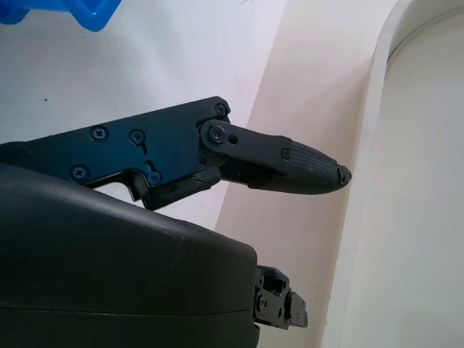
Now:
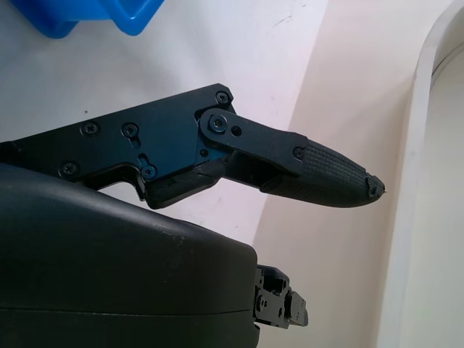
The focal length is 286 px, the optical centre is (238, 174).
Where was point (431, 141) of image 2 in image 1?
[384, 123]
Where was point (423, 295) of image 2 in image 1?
[372, 263]
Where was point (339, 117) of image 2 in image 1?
[302, 98]
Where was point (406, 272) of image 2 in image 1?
[357, 243]
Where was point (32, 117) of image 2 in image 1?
out of view
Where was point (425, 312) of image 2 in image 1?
[373, 278]
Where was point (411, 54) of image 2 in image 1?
[370, 38]
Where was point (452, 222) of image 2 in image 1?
[398, 197]
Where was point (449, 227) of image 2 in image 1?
[396, 202]
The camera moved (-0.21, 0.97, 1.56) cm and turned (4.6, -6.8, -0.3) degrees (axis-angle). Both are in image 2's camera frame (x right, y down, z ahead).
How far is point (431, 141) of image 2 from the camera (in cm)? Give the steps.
Same point in image 1: (384, 123)
Lens distortion: small
Without the rotation = (384, 123) rotated by (-4.6, 6.8, 0.3) degrees = (428, 145)
Shift in y = 145 − 141 = 4 px, too small to triangulate
Depth ≈ 93.2 cm
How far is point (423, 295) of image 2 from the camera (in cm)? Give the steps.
Same point in image 1: (372, 263)
Lens distortion: small
Without the rotation = (372, 263) rotated by (-4.6, 6.8, 0.3) degrees = (420, 297)
Shift in x = 420 − 423 = -3 px, too small to triangulate
Depth ≈ 78.2 cm
